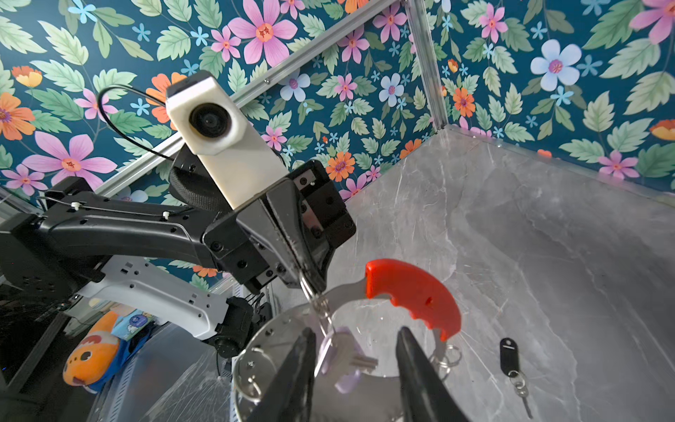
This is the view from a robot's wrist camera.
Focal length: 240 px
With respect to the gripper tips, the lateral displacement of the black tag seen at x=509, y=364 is 22.3 cm to the right.
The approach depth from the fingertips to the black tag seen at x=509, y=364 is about 13.9 cm.
